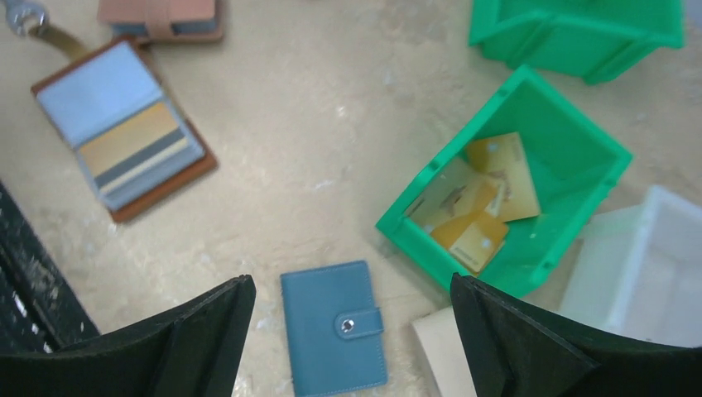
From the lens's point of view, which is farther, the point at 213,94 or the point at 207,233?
the point at 213,94

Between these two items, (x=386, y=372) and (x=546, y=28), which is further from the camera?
(x=546, y=28)

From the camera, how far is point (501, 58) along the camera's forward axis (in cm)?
38.2

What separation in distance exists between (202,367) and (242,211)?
0.251 m

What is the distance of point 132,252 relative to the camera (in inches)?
12.65

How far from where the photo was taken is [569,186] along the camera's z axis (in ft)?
1.106

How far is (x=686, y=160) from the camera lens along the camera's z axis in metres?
0.385

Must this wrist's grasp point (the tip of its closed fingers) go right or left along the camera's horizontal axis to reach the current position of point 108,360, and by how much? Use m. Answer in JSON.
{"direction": "left", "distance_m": 0.041}

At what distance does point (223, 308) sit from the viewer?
113 millimetres

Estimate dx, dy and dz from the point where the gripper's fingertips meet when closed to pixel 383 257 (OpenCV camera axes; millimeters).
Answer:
(26, 25, 190)

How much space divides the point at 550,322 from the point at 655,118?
43.4 cm

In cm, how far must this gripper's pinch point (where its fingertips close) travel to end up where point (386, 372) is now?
18.9

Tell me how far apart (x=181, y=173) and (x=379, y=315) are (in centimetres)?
22.0

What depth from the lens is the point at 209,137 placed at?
349mm

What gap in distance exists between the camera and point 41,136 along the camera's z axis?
0.336m

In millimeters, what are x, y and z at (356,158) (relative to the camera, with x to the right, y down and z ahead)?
(-1, -44, 356)

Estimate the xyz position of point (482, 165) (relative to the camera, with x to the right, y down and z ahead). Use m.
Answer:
(0.123, -0.037, 0.355)

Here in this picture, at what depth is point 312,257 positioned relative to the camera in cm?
33.3

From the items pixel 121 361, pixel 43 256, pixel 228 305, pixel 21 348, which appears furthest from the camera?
pixel 43 256

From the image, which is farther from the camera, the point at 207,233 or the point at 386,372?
the point at 207,233

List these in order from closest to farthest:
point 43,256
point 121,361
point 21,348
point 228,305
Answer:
1. point 121,361
2. point 228,305
3. point 21,348
4. point 43,256

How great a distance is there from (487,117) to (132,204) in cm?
31.6

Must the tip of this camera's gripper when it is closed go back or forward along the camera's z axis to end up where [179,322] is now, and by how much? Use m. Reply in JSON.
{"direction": "back", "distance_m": 0.061}

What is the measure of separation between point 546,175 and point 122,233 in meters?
0.410

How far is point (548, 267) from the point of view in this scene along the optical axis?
0.875 feet

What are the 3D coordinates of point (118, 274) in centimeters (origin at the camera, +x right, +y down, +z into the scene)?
(-21.2, 6.3, 31.7)

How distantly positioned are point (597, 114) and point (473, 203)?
18.4cm
